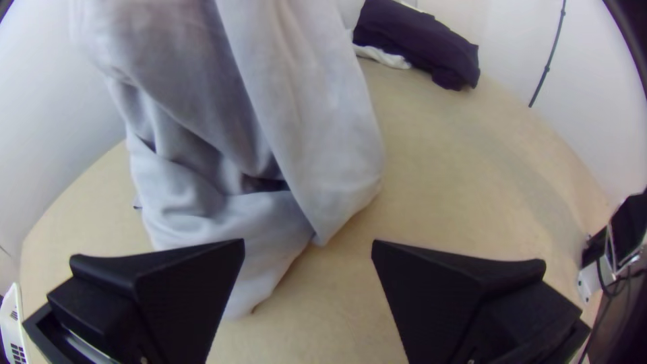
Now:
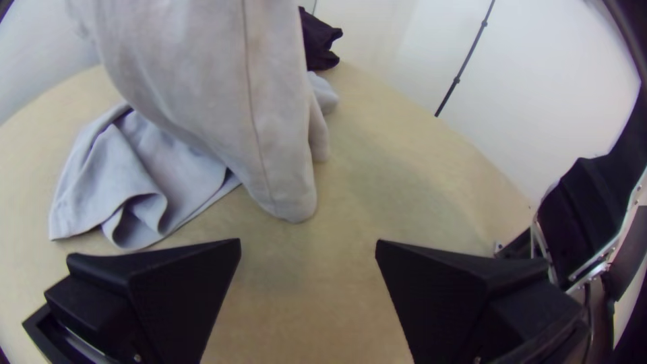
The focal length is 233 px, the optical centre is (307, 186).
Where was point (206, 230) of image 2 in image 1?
[479, 239]
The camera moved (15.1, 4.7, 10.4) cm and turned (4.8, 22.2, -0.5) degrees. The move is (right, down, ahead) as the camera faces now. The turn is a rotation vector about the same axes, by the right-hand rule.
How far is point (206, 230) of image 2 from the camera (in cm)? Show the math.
In image 1: (479, 239)
Lens distortion: too large to triangulate
Depth ~ 12.6 cm
